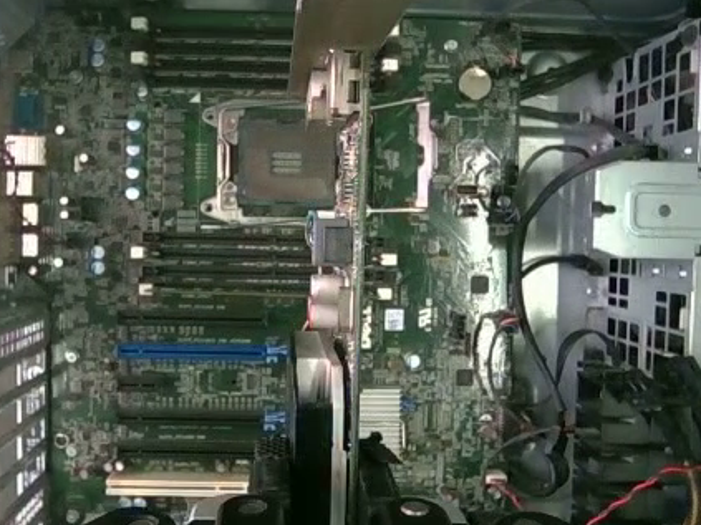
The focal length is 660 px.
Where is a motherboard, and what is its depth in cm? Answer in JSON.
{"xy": [199, 236], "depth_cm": 39.7}
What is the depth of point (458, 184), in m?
0.390
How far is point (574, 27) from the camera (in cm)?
40.5
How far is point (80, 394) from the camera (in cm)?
40.2
